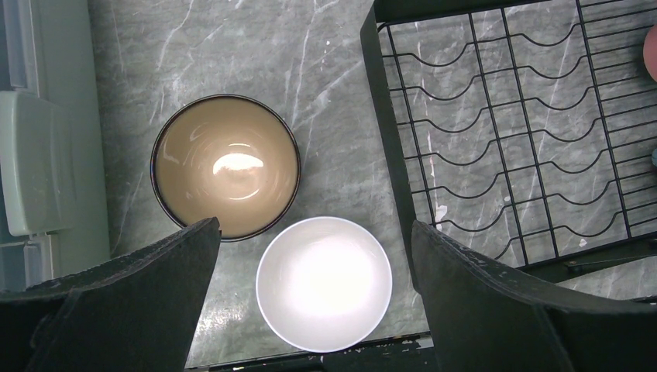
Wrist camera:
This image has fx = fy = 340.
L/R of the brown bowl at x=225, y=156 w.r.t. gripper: Left.
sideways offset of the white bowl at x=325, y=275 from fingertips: 3 millimeters to the right.
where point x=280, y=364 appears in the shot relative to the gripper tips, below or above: Below.
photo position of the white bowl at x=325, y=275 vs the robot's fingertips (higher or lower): Lower.
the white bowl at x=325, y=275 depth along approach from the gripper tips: 67 millimeters.
